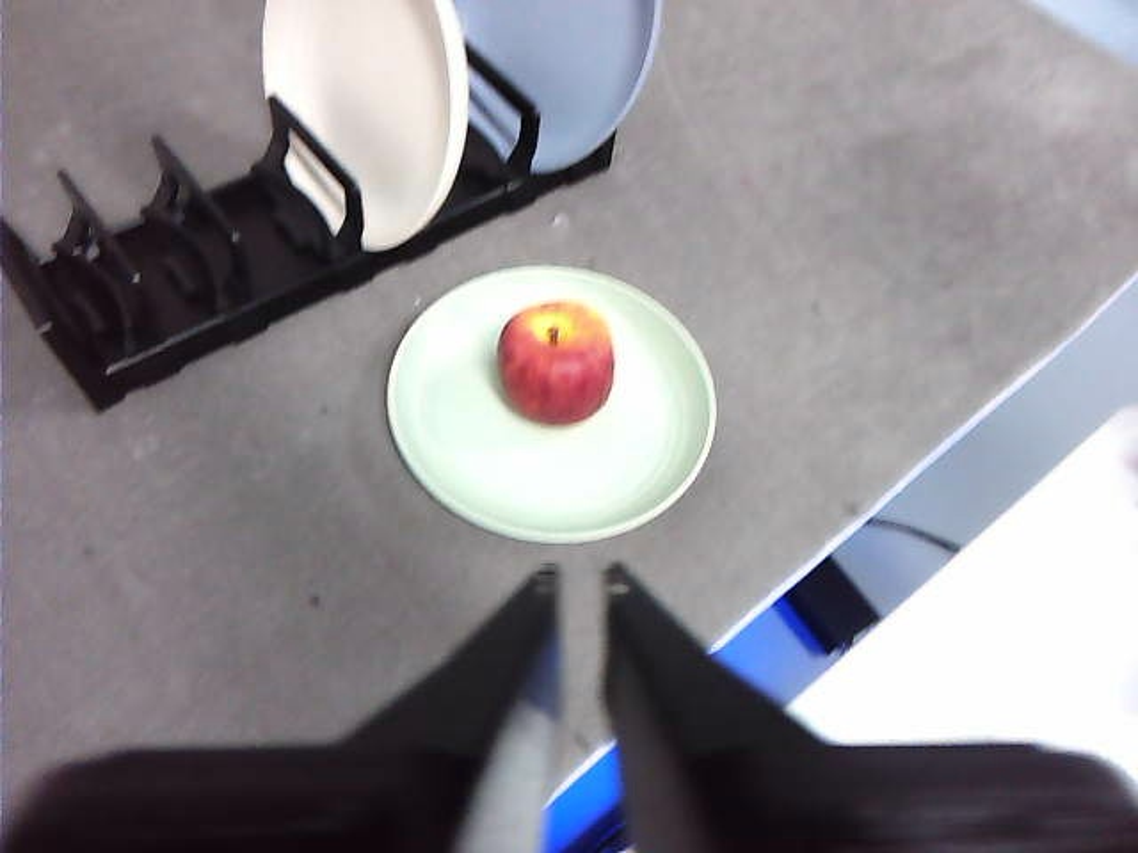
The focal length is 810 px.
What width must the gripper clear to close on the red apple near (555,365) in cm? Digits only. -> 6.8
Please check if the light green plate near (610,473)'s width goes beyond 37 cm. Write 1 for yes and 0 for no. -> 0
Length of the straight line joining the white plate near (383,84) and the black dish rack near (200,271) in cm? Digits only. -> 16.6
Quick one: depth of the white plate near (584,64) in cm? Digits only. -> 56.2
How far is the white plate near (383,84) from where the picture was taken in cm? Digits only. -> 51.2
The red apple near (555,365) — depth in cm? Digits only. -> 47.0
